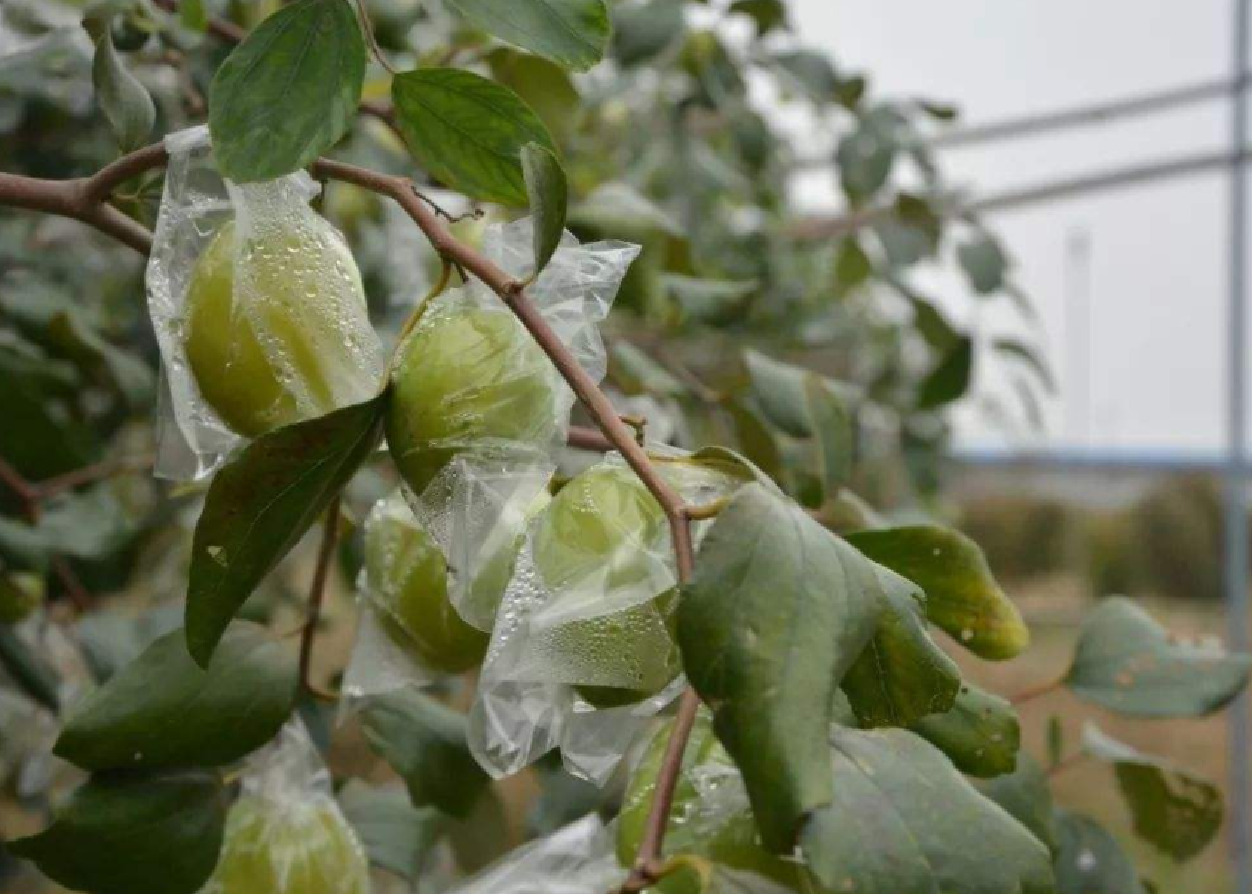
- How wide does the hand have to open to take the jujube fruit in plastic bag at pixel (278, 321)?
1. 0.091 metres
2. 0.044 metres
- 2
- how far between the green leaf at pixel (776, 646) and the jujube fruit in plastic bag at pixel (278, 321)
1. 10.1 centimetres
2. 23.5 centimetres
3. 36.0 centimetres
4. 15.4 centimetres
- 4
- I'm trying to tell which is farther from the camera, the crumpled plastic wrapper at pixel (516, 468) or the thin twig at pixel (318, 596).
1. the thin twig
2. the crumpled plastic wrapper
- 1
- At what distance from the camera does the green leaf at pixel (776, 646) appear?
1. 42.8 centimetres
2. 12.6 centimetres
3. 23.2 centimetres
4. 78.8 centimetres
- 1
